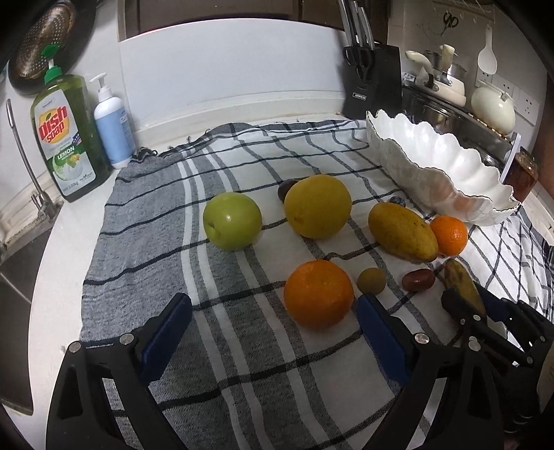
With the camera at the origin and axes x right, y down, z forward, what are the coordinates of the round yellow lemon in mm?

[33, -24, 160]

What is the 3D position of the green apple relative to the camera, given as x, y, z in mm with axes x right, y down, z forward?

[-32, -13, 156]

